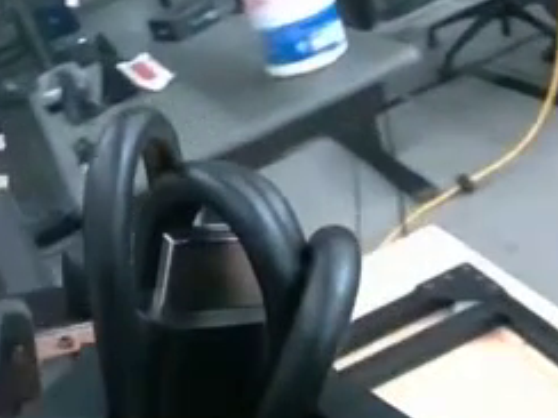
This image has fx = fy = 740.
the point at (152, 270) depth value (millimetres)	90
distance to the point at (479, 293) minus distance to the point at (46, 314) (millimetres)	484
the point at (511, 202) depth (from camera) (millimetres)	2428
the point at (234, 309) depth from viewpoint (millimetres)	88
